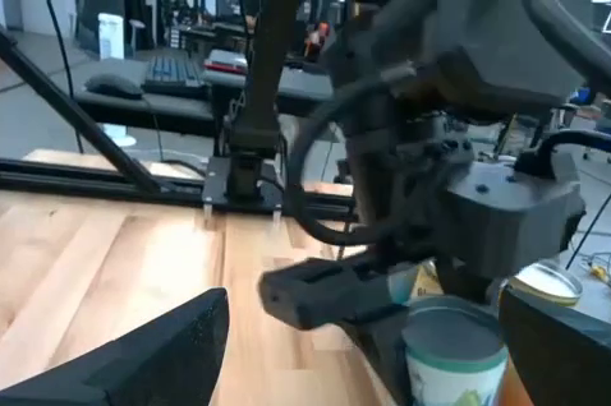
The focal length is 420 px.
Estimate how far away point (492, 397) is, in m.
0.224
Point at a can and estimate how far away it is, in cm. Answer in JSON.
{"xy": [453, 336], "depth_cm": 23.3}
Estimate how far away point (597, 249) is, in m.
3.045
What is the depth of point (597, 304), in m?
2.343
